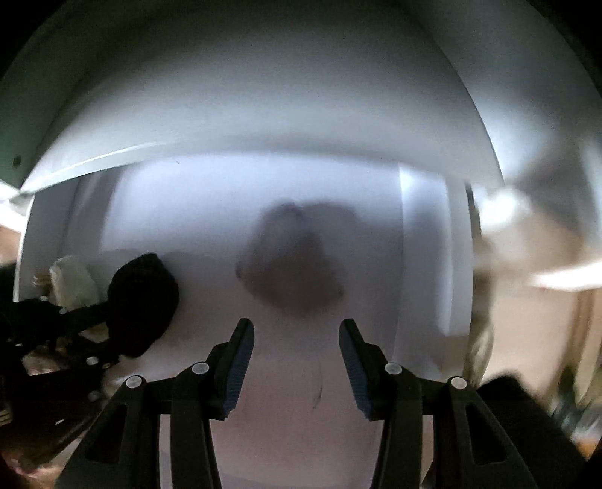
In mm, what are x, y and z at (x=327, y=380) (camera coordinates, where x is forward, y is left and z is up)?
(170, -26, -97)

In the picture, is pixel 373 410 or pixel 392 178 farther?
pixel 392 178

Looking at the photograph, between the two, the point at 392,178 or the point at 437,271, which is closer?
the point at 437,271

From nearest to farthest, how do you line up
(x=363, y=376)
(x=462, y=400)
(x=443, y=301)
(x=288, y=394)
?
(x=462, y=400), (x=363, y=376), (x=443, y=301), (x=288, y=394)

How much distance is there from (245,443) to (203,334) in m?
0.111

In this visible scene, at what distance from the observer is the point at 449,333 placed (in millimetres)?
112

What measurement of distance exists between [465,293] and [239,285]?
6.52 inches

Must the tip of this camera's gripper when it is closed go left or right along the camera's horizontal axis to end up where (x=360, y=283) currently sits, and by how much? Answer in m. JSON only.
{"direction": "right", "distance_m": 0.052}

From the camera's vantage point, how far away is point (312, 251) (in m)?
0.190

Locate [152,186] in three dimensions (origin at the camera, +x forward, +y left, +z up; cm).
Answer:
(21.0, 15.7, 8.3)

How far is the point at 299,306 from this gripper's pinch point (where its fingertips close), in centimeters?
5.4

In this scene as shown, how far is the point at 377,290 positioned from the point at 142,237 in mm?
230

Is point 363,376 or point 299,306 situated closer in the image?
point 363,376

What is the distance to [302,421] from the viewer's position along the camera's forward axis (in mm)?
164

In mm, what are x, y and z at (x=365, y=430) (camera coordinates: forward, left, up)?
(159, -62, -150)

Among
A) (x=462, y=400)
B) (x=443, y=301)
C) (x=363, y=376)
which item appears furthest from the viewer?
(x=443, y=301)

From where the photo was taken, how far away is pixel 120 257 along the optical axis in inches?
7.76

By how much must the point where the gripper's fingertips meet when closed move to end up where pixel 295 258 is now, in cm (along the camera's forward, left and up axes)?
(6.1, 0.1, 3.9)

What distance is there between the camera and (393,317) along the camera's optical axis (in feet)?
0.582

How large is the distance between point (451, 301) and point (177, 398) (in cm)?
14.6

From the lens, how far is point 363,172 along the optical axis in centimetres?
20.2

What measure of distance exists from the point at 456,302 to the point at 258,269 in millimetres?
149

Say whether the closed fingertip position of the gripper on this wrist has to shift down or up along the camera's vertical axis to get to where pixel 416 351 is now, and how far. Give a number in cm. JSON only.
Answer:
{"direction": "down", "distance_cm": 3.1}

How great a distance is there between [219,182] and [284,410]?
0.702 feet

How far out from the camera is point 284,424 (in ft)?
0.537

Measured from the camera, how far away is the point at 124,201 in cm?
20.9

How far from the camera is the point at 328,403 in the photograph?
0.546 feet
